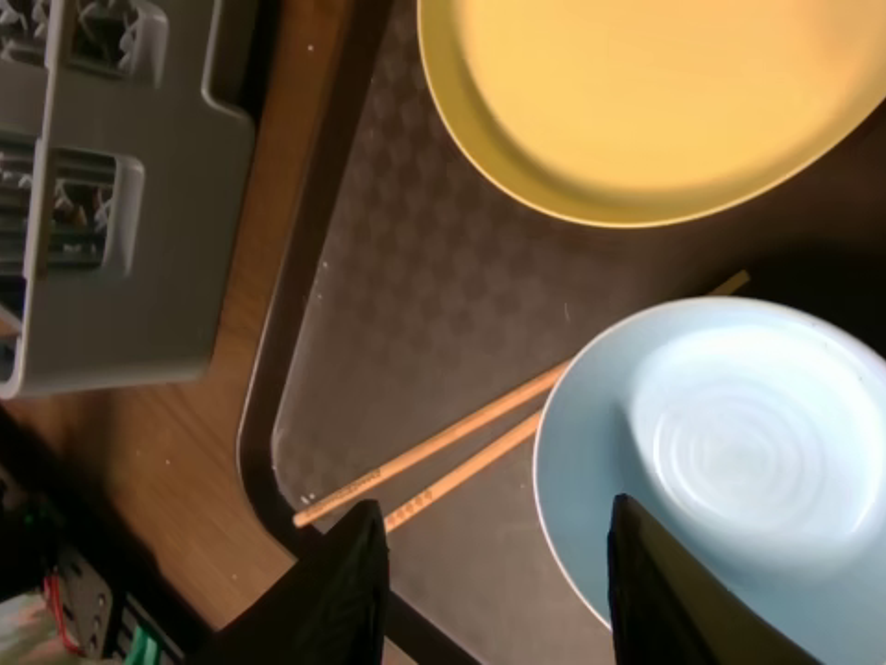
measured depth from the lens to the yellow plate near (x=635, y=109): 22.5 cm
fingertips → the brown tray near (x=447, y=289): 18.9 cm
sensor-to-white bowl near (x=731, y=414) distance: 21.4 cm
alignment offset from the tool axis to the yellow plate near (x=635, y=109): Right 5.6 cm, up 5.3 cm
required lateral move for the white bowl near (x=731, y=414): Right
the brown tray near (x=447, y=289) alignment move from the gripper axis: Left 1.9 cm, down 2.6 cm
